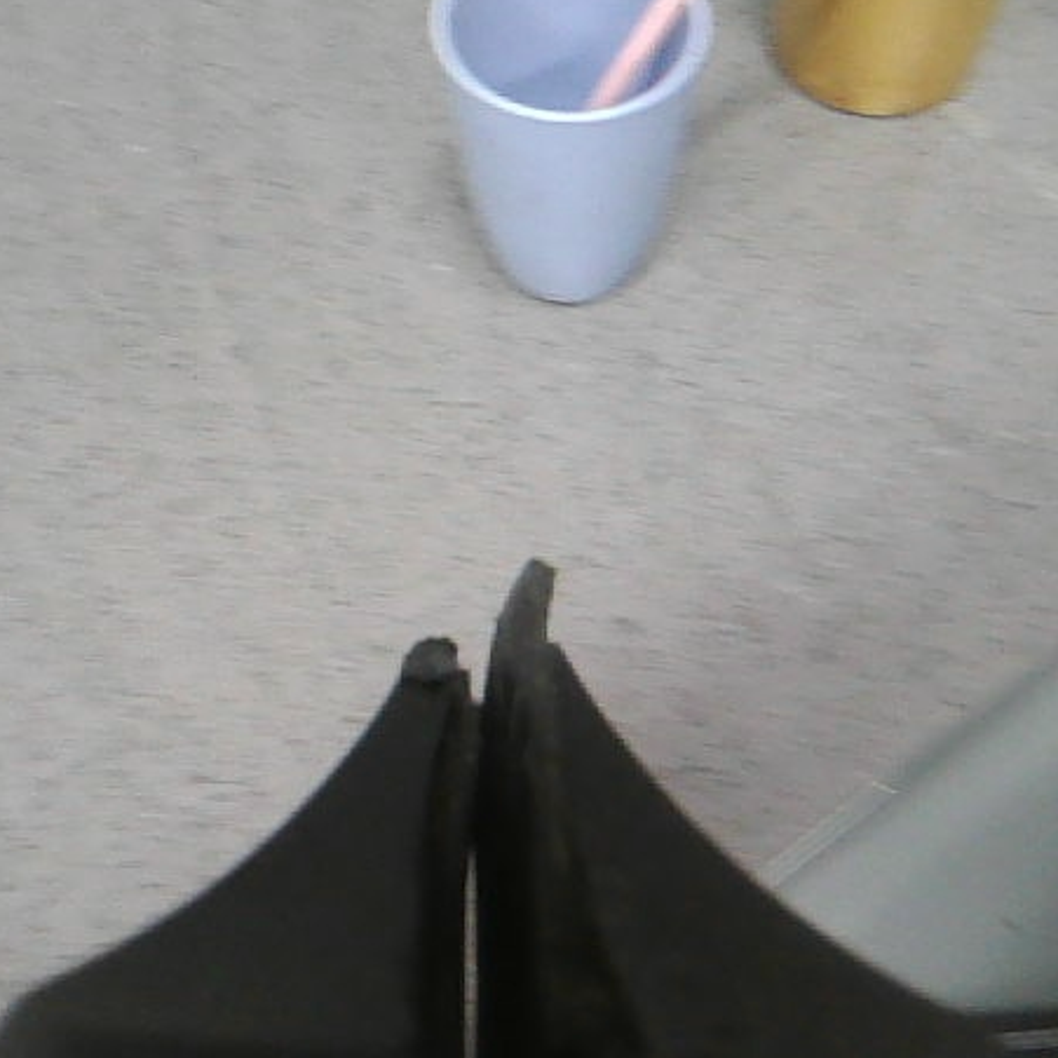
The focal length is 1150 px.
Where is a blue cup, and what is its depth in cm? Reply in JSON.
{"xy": [568, 184], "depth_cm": 34.0}
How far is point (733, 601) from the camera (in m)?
0.360
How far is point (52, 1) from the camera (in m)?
0.500
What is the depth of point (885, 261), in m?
0.419
